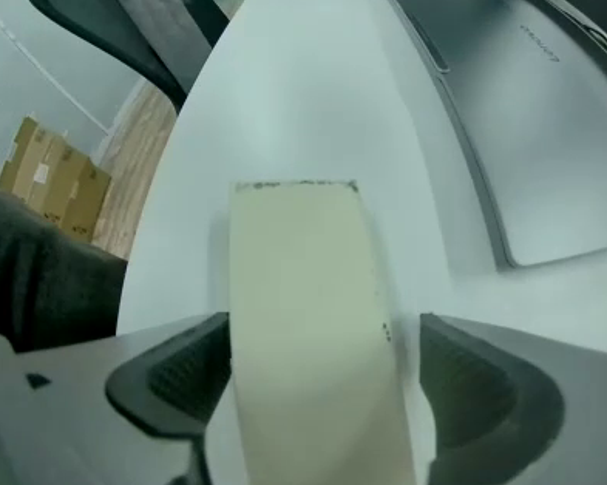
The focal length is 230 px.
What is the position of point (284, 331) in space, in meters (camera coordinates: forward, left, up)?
(0.080, 0.007, -0.031)

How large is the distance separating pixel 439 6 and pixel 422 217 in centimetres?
23.5

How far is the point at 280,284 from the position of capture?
0.08 metres

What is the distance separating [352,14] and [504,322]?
315 millimetres

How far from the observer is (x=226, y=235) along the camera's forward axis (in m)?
0.14

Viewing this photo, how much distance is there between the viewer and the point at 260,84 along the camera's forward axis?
17.4cm

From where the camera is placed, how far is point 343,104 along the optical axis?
145 mm

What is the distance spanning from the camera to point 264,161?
147 millimetres

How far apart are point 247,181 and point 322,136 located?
5.7 centimetres

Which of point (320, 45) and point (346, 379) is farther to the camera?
point (320, 45)

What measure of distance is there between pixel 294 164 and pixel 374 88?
0.09 meters

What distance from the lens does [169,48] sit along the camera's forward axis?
1.223ft

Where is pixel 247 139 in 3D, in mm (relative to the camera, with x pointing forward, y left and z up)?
(156, 42, 74)

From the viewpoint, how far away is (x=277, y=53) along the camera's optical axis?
0.18 meters

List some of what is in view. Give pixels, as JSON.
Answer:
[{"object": "glasses case", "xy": [315, 356]}]

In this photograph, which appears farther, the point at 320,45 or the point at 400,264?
the point at 320,45

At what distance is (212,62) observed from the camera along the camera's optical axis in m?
0.21

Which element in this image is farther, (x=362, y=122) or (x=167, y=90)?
(x=167, y=90)
